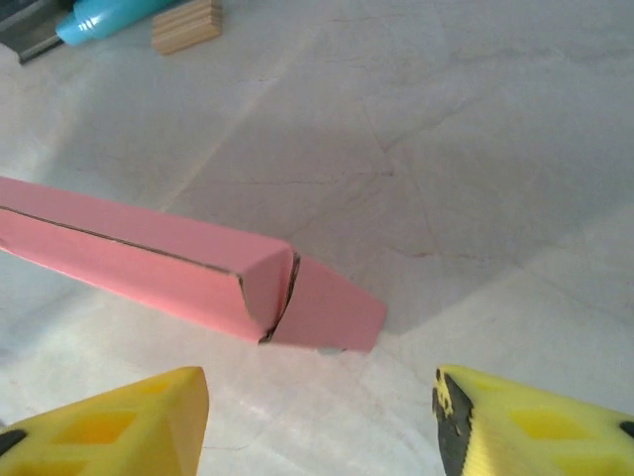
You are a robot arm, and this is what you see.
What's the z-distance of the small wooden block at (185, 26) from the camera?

312 millimeters.

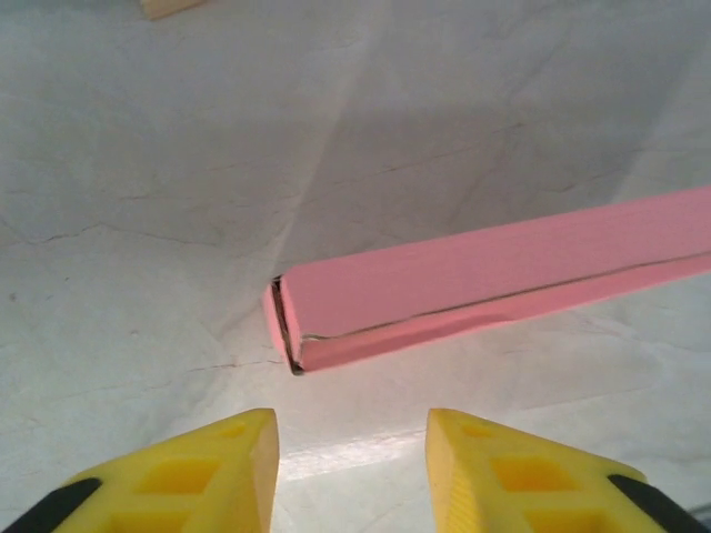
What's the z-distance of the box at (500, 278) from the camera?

134 millimeters.

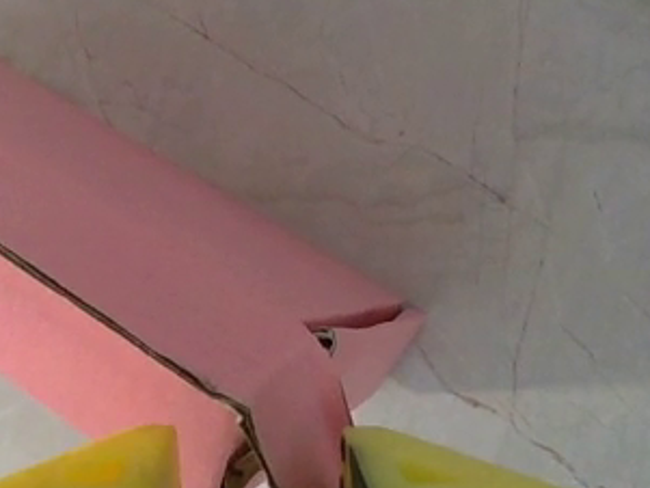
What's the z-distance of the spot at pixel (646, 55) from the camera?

216 millimeters.

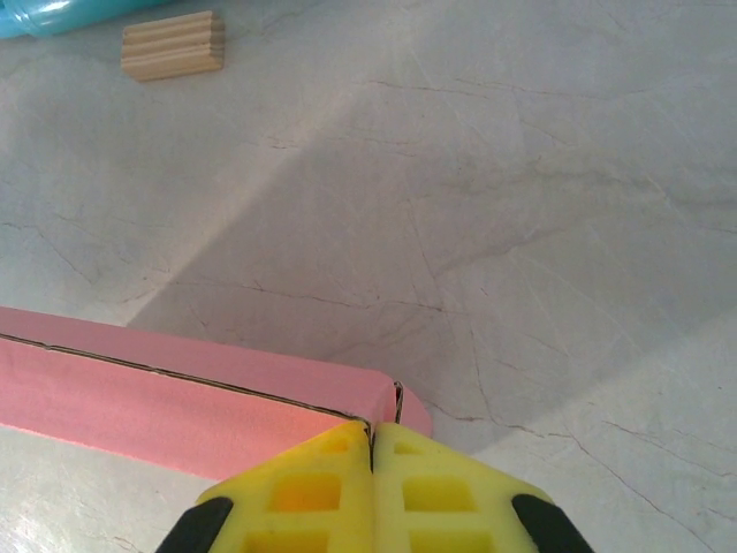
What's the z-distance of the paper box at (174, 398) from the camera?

108 millimeters.

